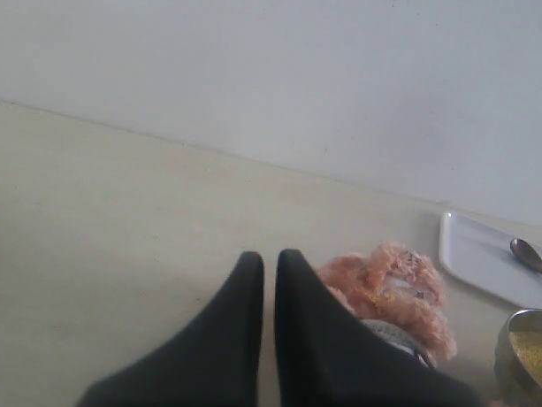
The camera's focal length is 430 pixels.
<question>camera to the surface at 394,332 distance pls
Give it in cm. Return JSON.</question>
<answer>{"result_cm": 29.5}</answer>
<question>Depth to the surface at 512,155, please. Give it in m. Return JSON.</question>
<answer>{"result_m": 0.704}</answer>
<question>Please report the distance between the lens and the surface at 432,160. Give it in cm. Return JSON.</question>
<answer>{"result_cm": 71.0}</answer>
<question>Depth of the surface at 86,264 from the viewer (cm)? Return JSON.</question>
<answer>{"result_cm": 40.8}</answer>
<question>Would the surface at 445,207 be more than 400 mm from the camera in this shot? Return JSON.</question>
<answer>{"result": true}</answer>
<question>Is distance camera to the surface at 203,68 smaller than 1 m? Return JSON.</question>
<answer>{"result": true}</answer>
